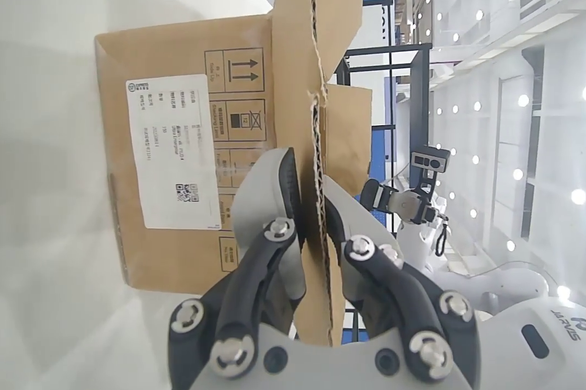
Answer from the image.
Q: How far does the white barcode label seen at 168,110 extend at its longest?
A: 12.4 cm
